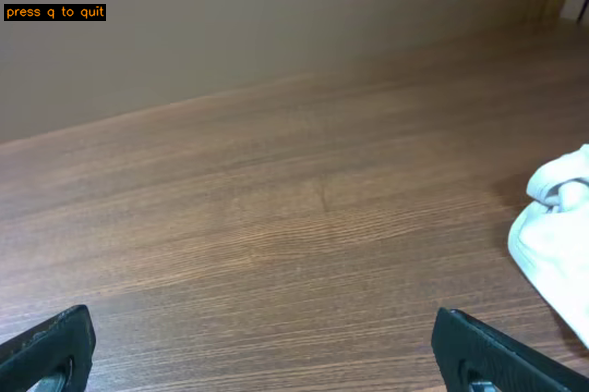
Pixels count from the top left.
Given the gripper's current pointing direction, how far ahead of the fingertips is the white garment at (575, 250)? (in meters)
Around 0.134 m
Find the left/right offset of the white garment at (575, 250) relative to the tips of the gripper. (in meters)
Right: 0.209 m
